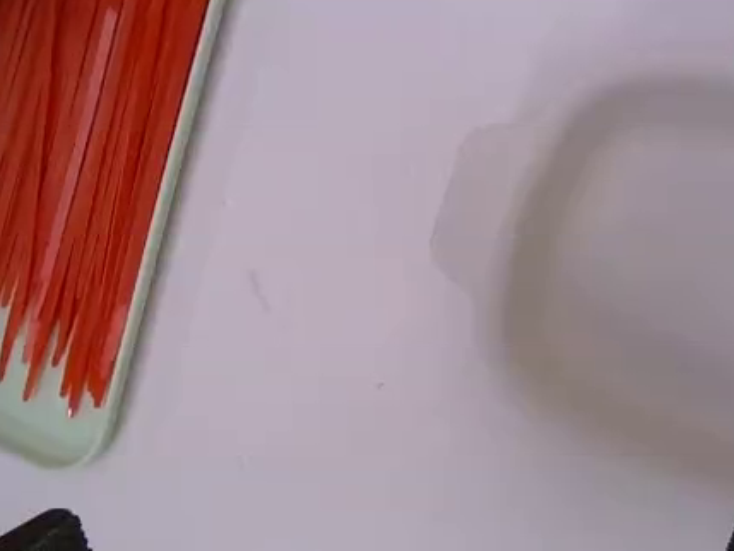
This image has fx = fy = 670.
Calculate the distance from the surface at [235, 132] to the surface at [247, 485].

approx 0.166 m

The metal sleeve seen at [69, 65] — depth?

I can't answer that: there isn't a metal sleeve in the photo.

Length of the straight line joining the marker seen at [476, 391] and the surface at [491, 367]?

I don't see any marker in this image.

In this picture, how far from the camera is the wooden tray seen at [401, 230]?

There isn't a wooden tray in this view.

